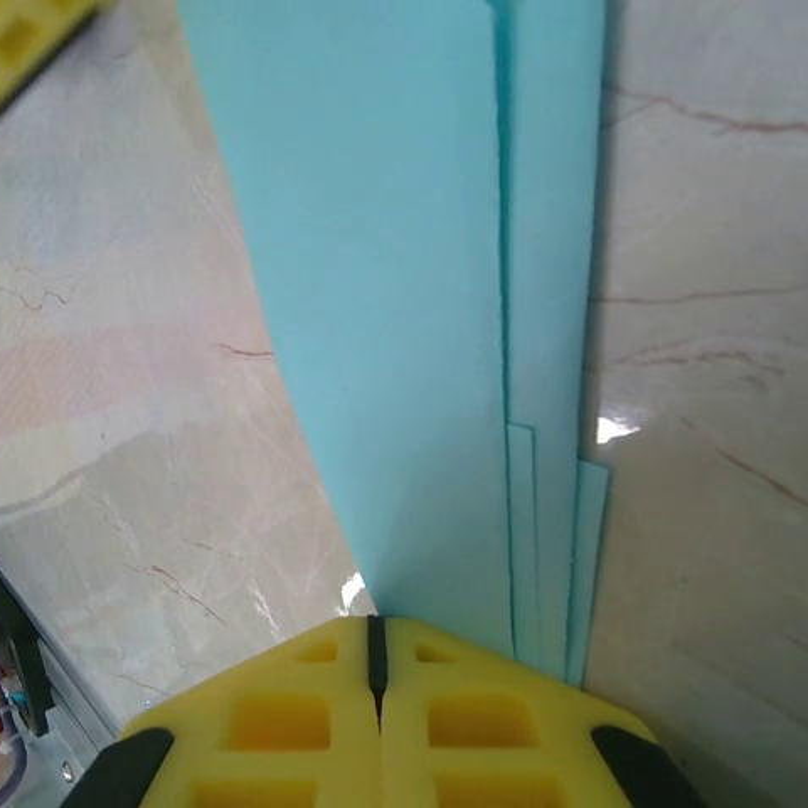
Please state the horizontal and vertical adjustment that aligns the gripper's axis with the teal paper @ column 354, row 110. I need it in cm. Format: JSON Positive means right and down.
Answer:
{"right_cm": -0.3, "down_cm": -7.0}
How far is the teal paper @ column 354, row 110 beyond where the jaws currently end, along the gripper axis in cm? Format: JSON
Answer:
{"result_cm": 0.8}
